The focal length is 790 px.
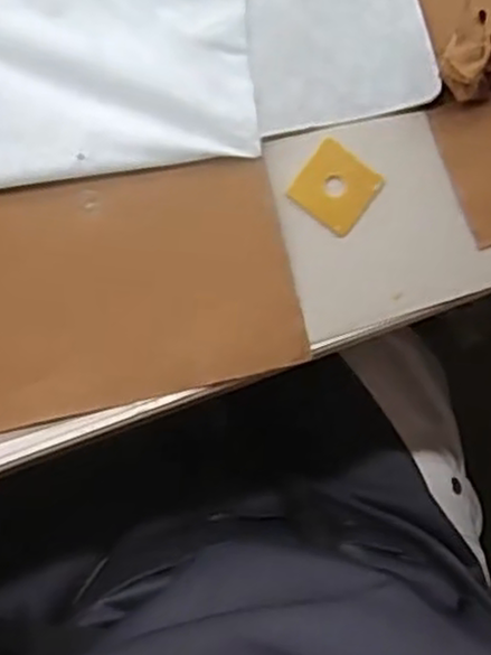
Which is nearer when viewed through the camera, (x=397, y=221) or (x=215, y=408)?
(x=397, y=221)

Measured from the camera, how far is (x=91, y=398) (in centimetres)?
45.5

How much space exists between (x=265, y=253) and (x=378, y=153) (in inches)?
3.49

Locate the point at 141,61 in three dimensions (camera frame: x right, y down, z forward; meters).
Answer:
(-0.058, -0.149, 0.472)

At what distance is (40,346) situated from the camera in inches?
17.93

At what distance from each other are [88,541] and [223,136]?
30.0 cm

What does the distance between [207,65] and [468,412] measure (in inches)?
18.94

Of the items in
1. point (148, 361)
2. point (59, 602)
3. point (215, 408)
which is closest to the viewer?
point (148, 361)

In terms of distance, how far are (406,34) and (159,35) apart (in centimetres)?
14.2

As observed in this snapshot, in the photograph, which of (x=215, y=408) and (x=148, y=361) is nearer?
(x=148, y=361)

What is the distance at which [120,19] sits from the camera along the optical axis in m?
0.48

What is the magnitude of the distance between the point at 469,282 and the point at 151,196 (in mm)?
192

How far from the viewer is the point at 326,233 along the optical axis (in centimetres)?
46.8

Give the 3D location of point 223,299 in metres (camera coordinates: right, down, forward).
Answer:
(-0.013, -0.015, 0.461)

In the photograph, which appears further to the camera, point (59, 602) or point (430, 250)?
point (59, 602)

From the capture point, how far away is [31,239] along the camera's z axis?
459 millimetres

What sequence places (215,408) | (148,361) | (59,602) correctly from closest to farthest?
(148,361), (59,602), (215,408)

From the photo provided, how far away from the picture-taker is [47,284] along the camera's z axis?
0.46 m

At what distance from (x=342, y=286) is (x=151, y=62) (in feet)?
0.55

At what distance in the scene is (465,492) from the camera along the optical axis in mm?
647

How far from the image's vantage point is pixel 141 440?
60.0 cm

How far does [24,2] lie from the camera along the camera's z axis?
0.47 m

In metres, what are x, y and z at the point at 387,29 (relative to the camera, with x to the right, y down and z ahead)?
(0.082, -0.170, 0.477)
